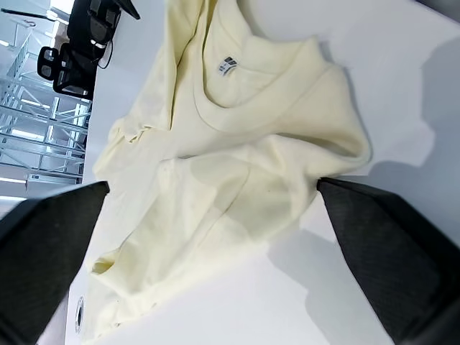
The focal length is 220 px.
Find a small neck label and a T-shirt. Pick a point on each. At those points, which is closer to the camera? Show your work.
Small neck label: pixel (228, 64), depth ≈ 16.5 cm
T-shirt: pixel (264, 120), depth ≈ 12.7 cm
Compare the depths: 12.7 < 16.5
Answer: T-shirt
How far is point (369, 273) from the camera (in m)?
0.067
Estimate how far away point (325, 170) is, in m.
0.090
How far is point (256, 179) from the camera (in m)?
0.113
